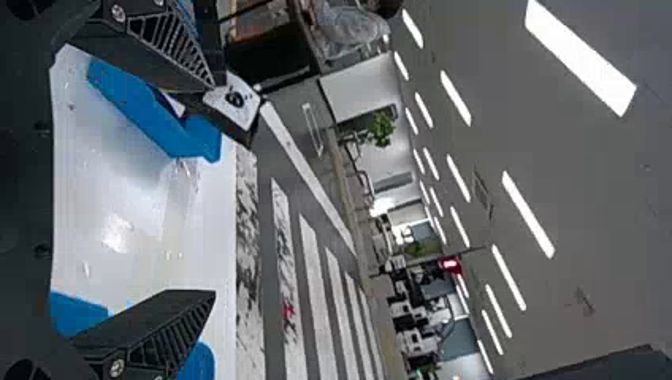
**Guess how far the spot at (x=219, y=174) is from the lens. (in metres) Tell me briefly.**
0.76 meters, roughly.

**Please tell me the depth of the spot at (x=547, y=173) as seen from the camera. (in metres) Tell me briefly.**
3.63 meters from the camera.

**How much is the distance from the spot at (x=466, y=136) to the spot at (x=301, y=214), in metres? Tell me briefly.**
Approximately 3.45 meters.

